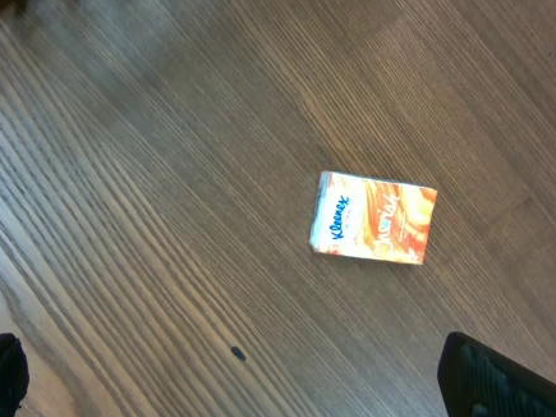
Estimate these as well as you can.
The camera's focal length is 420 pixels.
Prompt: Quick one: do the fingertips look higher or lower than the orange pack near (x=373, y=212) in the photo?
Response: lower

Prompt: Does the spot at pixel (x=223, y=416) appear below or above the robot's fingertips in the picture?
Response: below

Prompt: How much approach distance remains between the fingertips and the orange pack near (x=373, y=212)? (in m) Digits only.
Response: 0.167

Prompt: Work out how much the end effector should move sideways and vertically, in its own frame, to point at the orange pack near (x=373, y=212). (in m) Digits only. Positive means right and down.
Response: [0.090, 0.047]

